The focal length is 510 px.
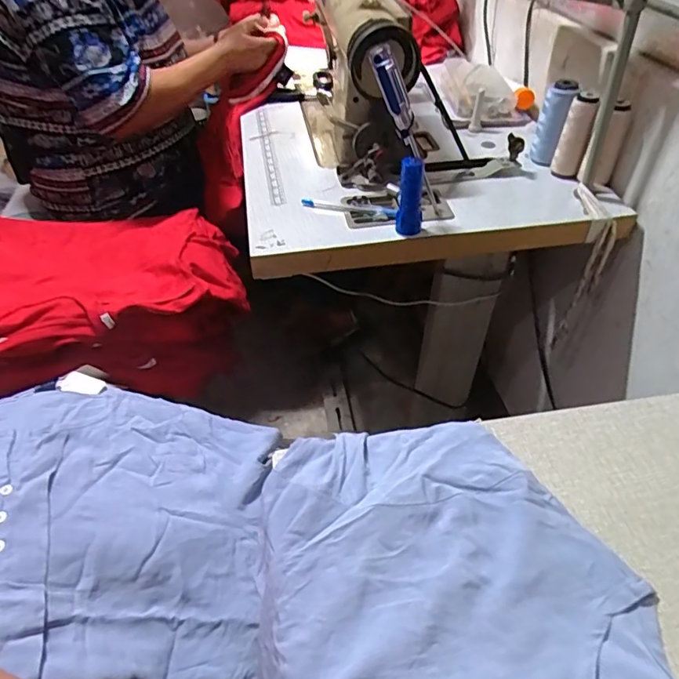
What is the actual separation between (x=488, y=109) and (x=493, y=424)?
68.4cm

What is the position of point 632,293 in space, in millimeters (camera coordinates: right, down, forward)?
(439, -69, 765)

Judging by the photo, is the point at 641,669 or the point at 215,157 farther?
the point at 215,157

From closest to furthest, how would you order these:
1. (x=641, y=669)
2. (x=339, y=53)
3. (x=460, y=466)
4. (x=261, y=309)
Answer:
1. (x=641, y=669)
2. (x=460, y=466)
3. (x=339, y=53)
4. (x=261, y=309)

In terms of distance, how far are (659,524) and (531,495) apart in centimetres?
10.0

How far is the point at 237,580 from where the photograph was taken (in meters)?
0.525

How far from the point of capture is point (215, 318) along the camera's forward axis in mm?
850

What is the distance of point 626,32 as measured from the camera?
0.607 metres

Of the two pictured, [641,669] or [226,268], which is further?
[226,268]

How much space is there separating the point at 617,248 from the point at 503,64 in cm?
53.5

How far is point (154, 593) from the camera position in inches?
19.45

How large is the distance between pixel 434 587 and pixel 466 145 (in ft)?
2.465

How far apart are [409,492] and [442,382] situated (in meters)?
0.706

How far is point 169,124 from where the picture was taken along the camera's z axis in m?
0.986

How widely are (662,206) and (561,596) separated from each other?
21.81 inches

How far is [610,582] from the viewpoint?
0.350m

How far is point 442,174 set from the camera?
0.793 meters

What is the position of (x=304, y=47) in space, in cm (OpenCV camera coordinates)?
(-8.1, -67.5, 117.9)

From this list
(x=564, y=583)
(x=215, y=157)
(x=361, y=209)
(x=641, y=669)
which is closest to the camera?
(x=641, y=669)

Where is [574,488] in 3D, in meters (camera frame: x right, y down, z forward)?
(0.188, 0.119, 0.408)

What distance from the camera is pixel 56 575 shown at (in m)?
0.458

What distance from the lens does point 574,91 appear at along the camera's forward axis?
72.6cm
